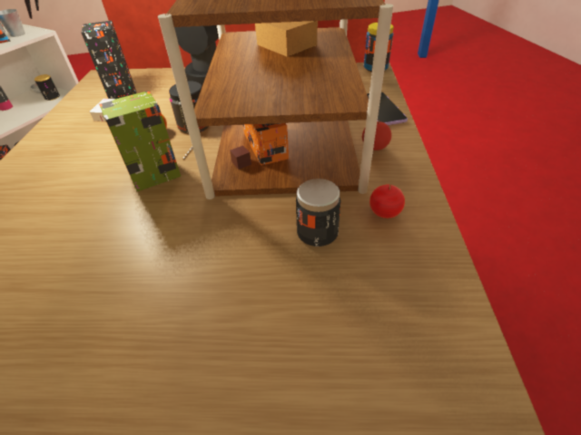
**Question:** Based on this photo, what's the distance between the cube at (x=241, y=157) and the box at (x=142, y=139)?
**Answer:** Estimated: 7.2 in.

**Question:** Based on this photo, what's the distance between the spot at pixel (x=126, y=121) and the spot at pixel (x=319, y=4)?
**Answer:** Estimated: 14.6 in.

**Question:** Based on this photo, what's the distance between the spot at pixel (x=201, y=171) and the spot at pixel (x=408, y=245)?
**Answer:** Estimated: 14.9 in.

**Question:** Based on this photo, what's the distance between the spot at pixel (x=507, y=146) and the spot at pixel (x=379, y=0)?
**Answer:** Estimated: 73.0 in.

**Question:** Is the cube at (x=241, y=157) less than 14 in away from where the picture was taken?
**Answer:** Nope.

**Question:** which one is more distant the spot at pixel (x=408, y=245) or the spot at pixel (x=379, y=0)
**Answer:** the spot at pixel (x=408, y=245)

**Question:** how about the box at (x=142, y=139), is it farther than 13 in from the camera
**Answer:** Yep.

